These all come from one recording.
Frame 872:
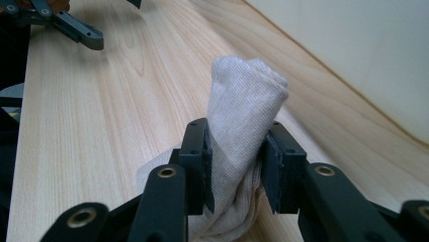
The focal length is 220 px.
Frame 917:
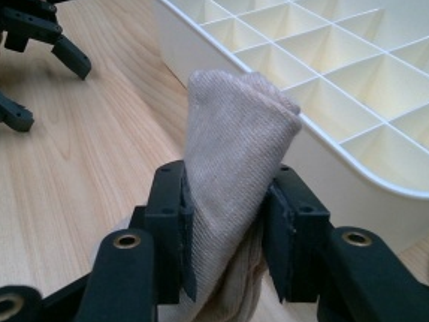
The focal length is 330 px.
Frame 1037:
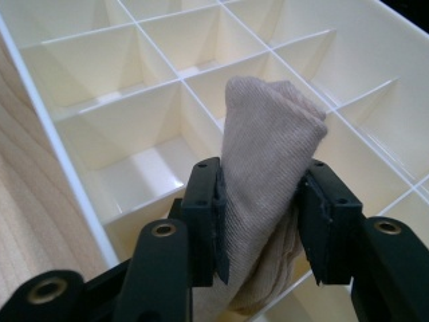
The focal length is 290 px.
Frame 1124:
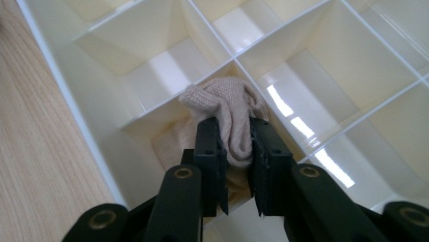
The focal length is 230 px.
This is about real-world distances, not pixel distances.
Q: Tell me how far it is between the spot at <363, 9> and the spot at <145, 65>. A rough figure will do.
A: ~0.16 m
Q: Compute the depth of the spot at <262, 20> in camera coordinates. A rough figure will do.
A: ~0.17 m
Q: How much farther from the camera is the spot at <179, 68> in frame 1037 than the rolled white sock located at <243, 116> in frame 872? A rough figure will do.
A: 0.15 m
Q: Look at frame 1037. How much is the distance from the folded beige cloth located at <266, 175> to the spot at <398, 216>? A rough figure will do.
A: ~0.11 m
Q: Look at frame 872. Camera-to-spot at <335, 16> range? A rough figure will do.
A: ~0.11 m
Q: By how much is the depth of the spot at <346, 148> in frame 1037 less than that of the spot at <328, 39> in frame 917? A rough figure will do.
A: 0.14 m
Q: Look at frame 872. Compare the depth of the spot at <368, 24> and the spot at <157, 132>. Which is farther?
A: the spot at <157, 132>
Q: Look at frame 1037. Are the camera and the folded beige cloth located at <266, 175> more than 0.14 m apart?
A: no
